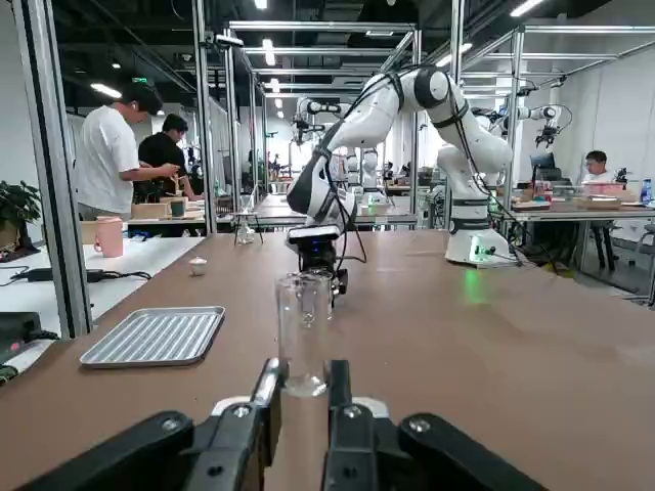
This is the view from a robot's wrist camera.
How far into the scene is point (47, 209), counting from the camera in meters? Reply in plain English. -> Roughly 0.682 metres.
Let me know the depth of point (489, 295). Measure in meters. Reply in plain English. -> Point (489, 295) sits about 0.965 metres away.
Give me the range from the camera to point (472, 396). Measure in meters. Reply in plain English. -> It's 0.541 metres away.
